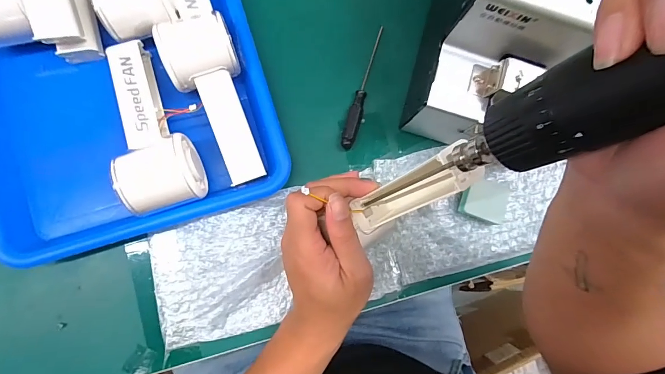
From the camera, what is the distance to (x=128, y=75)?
31.4cm

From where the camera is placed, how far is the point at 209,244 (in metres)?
0.33

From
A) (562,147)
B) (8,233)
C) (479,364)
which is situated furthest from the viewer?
(479,364)

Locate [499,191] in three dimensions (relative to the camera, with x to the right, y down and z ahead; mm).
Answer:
(166, 4, 357)

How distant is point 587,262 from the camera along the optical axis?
178 mm

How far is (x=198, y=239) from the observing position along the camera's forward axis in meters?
0.33

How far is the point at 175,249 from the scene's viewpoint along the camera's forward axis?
33.1 cm

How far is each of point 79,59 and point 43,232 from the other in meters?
0.16

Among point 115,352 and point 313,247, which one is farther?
point 115,352

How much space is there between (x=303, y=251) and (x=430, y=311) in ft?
1.01

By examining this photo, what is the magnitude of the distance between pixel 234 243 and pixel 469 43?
26.6 cm

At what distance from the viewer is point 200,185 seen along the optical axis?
0.31 m

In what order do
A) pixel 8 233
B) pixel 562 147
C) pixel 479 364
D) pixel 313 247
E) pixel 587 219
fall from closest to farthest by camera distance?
pixel 562 147, pixel 587 219, pixel 313 247, pixel 8 233, pixel 479 364

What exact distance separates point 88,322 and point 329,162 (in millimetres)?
261

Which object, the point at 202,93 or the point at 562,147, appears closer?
the point at 562,147

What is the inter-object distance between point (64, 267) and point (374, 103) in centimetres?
32.5

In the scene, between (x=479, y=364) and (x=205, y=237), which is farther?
(x=479, y=364)

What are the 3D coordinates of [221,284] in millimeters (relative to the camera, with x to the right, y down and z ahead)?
(-102, 90, 330)

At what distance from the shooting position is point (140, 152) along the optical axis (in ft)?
0.97

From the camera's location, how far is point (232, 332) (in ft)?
1.07

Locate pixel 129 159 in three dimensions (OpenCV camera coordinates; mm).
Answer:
(-165, -22, 290)

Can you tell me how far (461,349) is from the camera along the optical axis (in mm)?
513

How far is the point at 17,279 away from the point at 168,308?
13.7cm
